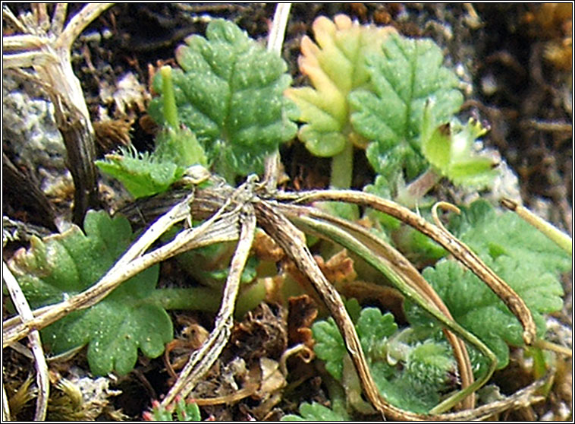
camera-to-spot at pixel [118, 12] distance:
0.108 m
range to the plant stem at [188, 299]:
0.097 m
distance camera to the pale dried stalk at [435, 235]:
0.095 m
lens-to-spot at pixel [137, 63] distance:
0.107 m
distance camera to the spot at pixel [369, 336]:
0.097 m
the pale dried stalk at [435, 235] → the spot at pixel [369, 336] length:
0.010 m
camera depth of the spot at pixel [410, 69]:
0.105 m
